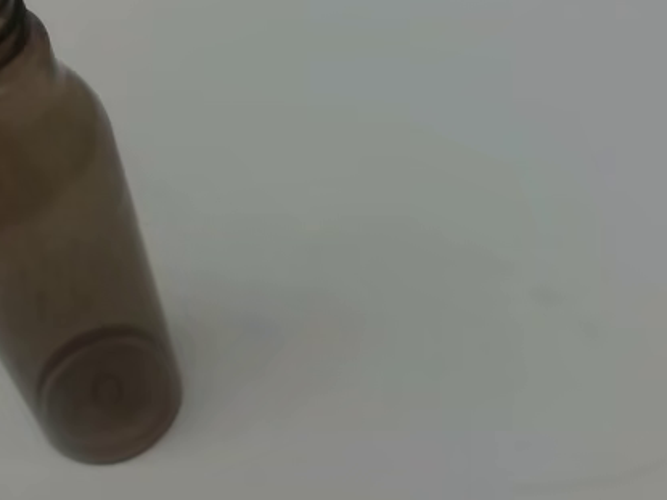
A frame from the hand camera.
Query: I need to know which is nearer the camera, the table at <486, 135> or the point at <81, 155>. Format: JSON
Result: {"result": "point at <81, 155>"}
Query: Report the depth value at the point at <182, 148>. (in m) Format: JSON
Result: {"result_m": 0.53}
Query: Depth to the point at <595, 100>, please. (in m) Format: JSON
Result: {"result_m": 0.55}
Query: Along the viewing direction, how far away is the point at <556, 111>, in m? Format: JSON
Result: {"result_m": 0.55}
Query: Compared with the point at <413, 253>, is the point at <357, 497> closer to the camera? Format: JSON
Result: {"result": true}
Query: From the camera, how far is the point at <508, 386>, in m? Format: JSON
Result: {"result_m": 0.44}
